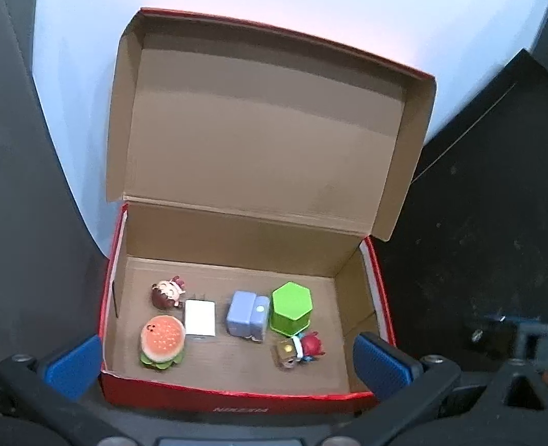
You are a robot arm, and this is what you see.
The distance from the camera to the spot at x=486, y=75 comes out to 0.421 metres.
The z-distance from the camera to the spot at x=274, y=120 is 0.412 metres.
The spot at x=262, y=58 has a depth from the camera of 0.383 metres.
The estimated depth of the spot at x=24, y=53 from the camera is 0.336 metres.
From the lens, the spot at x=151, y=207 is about 0.423 metres away.
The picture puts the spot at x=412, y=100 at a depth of 0.422 metres.
